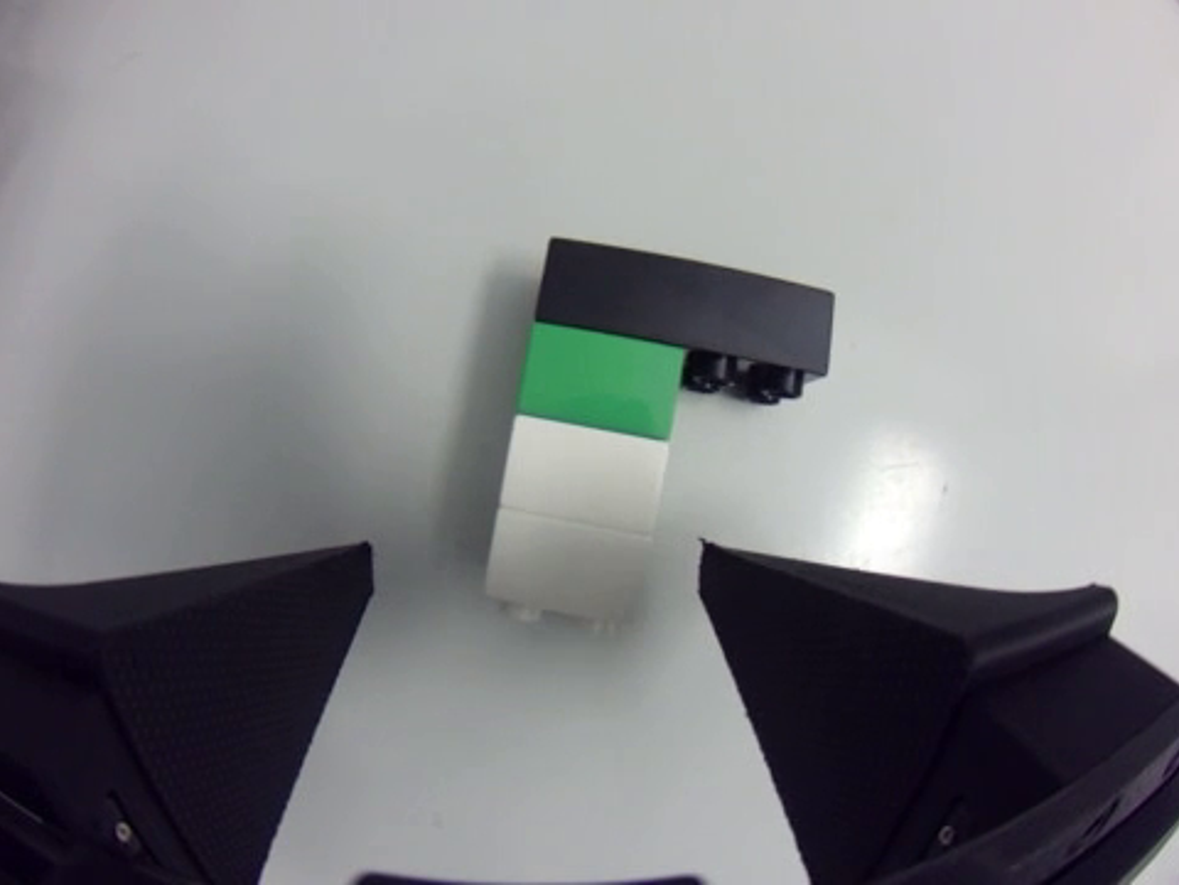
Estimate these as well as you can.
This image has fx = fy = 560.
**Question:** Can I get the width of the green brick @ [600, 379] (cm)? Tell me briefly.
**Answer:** Side to side, the width of the green brick @ [600, 379] is about 1.9 centimetres.

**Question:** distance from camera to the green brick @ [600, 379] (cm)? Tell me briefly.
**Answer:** The camera sees the green brick @ [600, 379] at a depth of 11.3 centimetres.

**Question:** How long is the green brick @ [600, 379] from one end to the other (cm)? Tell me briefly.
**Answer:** The span of the green brick @ [600, 379] along its longest direction is 3.1 centimetres.

